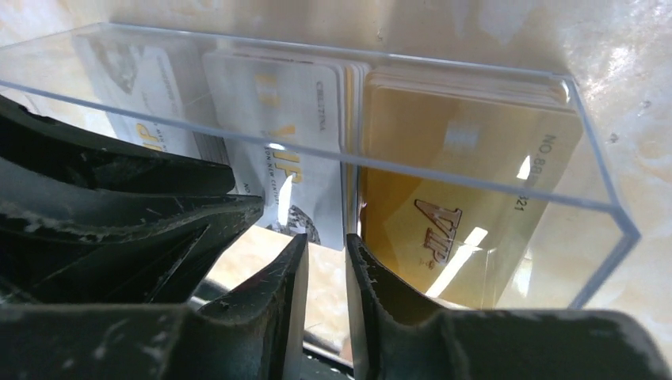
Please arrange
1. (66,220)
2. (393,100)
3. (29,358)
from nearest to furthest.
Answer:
(29,358)
(66,220)
(393,100)

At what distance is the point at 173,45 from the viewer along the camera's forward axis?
0.13 m

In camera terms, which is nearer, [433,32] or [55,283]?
[55,283]

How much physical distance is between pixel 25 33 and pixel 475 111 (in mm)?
229

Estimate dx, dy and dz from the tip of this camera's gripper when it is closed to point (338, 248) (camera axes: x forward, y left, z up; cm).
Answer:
(0.4, -0.5, -0.5)

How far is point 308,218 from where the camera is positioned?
0.493 ft

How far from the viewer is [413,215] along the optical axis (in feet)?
0.39

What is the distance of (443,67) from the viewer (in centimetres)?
10.9

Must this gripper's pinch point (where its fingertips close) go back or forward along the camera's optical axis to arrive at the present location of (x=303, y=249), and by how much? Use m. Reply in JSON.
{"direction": "back", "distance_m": 0.027}

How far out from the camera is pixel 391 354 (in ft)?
0.15

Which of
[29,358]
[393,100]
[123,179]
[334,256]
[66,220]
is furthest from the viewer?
[334,256]

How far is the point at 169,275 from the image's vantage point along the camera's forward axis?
0.12m

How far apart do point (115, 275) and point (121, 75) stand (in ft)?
0.28

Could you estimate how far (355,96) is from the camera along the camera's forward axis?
4.28 inches

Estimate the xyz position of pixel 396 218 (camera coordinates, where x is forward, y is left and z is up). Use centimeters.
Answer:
(12.2, -2.1, -0.9)

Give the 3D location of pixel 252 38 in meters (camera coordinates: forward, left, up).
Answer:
(0.129, 0.032, 0.058)

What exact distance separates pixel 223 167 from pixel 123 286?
0.210ft

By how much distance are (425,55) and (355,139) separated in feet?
0.11

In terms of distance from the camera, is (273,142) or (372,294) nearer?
(372,294)

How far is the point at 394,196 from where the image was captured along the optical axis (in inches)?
4.58

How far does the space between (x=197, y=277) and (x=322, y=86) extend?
0.295 ft

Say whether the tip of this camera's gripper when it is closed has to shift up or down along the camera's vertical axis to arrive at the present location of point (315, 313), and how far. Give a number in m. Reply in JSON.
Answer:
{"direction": "down", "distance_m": 0.065}

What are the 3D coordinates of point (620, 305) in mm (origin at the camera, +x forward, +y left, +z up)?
(139, -116, -47)

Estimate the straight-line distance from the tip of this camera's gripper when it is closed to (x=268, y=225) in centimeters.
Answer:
3.6

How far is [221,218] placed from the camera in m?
0.13

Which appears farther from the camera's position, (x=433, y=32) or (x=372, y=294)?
(x=433, y=32)

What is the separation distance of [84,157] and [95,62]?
6.3cm
